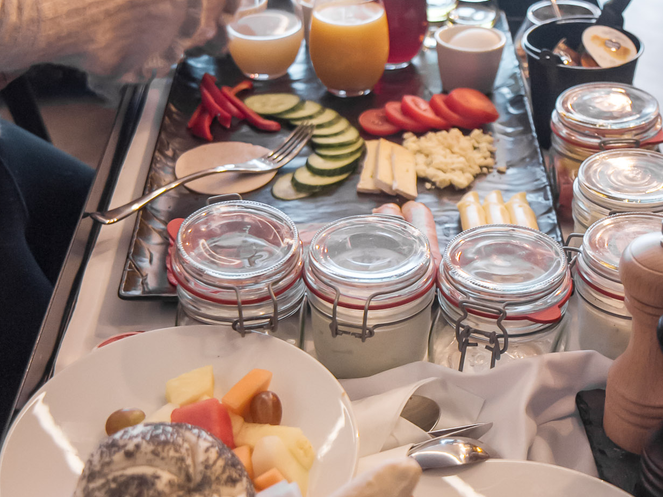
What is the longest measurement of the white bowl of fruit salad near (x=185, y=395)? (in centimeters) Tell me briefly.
About 22.2 centimeters, I think.
